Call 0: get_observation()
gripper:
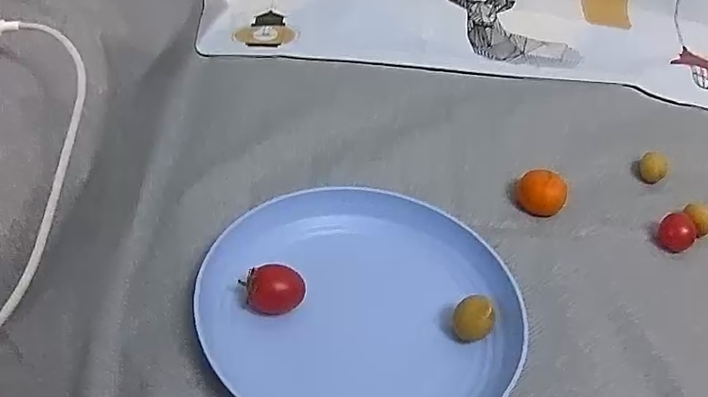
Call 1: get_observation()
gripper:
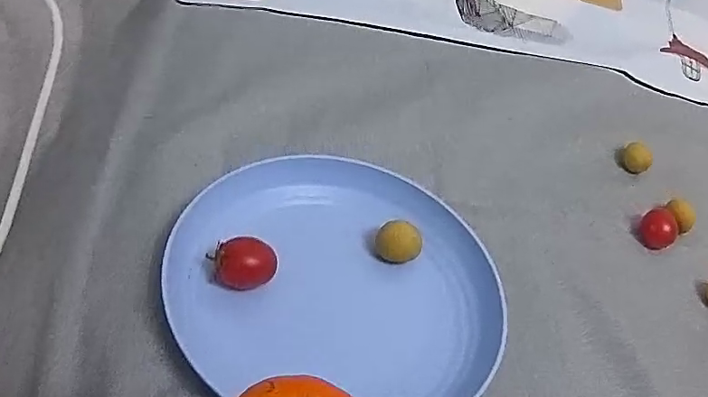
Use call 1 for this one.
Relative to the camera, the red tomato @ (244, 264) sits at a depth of 37.2 centimeters.
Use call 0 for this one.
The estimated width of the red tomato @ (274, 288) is 3.7 centimeters.
